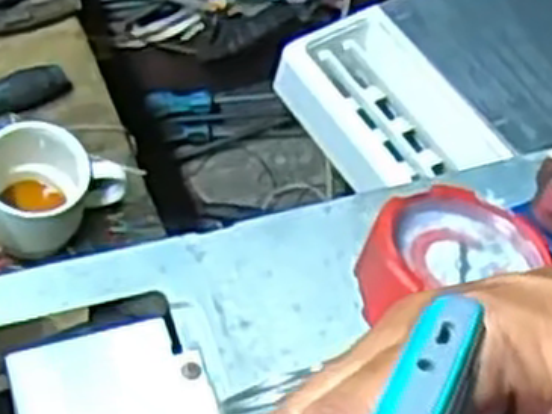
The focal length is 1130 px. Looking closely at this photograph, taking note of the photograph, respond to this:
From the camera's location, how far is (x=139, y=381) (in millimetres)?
477

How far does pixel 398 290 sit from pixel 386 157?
68.7 centimetres

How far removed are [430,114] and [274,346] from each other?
0.652 m

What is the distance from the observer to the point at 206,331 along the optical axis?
49.4cm

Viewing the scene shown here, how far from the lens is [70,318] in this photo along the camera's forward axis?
0.488m

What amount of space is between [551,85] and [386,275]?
0.692 m

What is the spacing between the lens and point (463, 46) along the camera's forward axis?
1.107 metres

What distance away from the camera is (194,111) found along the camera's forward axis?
1460 millimetres

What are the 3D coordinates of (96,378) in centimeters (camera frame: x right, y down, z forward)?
(-7.6, 7.3, 47.5)

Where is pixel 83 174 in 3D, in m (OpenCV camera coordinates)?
(-0.163, -0.028, 0.946)

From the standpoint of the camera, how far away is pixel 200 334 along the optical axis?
1.619 ft

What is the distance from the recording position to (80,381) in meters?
0.473

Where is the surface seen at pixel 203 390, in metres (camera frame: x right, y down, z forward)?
(-0.031, 0.078, 0.482)

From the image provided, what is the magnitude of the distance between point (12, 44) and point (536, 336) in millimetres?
912

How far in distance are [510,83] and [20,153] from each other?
0.459 m

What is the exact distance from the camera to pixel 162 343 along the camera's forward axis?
0.489 m

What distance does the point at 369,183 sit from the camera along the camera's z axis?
44.04 inches
